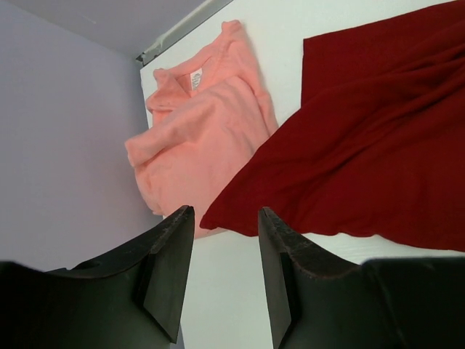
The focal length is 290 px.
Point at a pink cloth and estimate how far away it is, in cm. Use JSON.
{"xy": [212, 123], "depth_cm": 39.3}
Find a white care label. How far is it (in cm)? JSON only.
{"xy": [196, 75], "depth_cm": 46.0}
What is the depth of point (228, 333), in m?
0.409
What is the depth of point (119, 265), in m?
0.073
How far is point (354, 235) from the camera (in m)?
0.317
